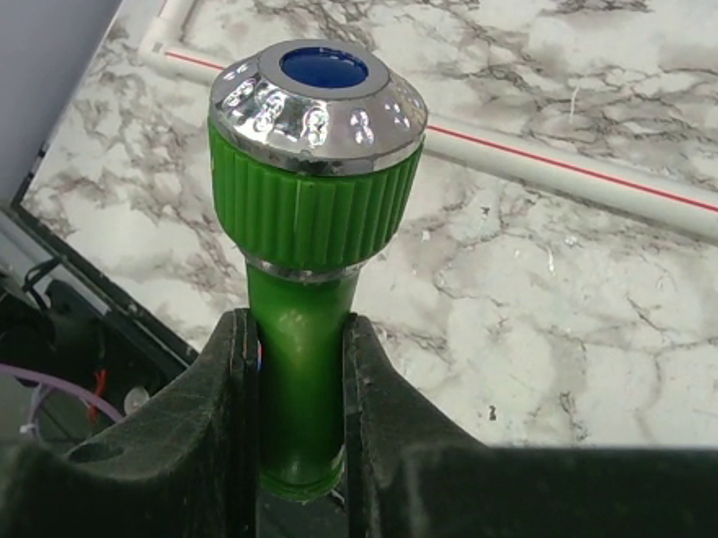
Prompt: Checking: how far is the point at 581,75 from my camera right now?
Response: Seen from the camera, the point at 581,75 lies at a depth of 44 centimetres.

Prompt: Which is further into the scene, the point at 345,141 or the point at 702,13?
Response: Out of the point at 345,141 and the point at 702,13, the one further from the camera is the point at 702,13.

Prompt: In this picture, how far from the camera is the point at 13,235?
Response: The scene depth at the point at 13,235 is 71 centimetres.

Prompt: Estimate, in the real 3D scene, the distance from the point at 702,13 to the point at 581,75.
Response: The real-world distance between the point at 702,13 and the point at 581,75 is approximately 8 centimetres.

Prompt: What's the depth to the point at 707,418?
Response: From the viewpoint of this photo, the point at 707,418 is 36 centimetres away.

